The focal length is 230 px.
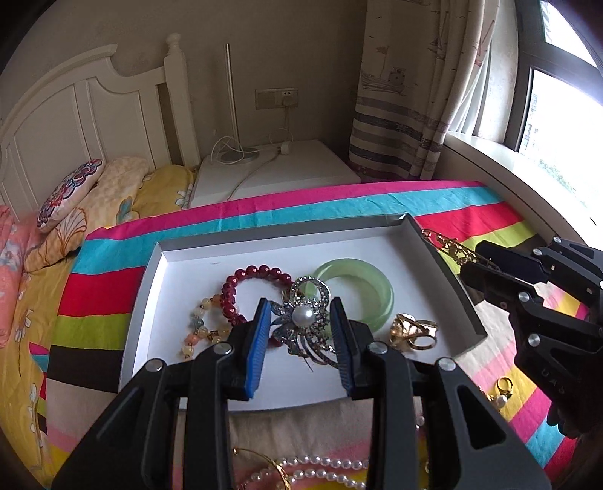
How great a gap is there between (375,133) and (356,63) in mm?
428

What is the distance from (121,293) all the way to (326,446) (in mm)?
254

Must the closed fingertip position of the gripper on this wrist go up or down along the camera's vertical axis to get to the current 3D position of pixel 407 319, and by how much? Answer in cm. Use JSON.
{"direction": "down", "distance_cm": 2.0}

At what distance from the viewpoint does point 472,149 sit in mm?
421

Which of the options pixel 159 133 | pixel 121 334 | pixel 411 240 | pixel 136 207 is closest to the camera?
pixel 121 334

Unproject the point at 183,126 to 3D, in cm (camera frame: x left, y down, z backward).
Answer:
(45.1, -46.8, -72.7)

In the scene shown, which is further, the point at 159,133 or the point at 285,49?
the point at 159,133

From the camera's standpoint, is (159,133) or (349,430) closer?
(349,430)

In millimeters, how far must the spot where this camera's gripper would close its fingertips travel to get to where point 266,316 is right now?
27

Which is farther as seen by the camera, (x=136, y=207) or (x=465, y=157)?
(x=136, y=207)

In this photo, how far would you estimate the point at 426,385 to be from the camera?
63 mm

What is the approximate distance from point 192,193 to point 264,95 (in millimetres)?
501

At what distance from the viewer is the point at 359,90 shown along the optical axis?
0.650 meters

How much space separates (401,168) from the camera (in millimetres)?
705

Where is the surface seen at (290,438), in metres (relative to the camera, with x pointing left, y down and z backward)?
(0.007, 0.131, -0.120)

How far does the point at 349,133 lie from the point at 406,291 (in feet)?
3.186

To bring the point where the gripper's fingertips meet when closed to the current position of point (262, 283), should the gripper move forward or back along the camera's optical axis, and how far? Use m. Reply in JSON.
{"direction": "forward", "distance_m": 0.087}

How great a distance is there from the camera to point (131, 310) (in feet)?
0.625

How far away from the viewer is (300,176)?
2.260ft

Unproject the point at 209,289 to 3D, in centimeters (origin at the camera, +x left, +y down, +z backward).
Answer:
(8.8, 4.0, -21.1)

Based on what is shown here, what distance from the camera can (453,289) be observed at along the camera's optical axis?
0.592 feet

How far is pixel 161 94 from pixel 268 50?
1.453 feet

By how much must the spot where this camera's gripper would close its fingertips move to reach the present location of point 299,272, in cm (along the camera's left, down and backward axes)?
(0.1, -1.1, -9.7)

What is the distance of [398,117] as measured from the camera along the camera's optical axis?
2.026 feet

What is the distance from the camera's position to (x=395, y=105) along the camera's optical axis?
0.596 metres

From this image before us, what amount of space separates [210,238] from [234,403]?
0.161 m

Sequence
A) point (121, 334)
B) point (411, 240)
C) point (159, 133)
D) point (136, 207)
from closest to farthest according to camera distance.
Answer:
point (121, 334) → point (411, 240) → point (136, 207) → point (159, 133)
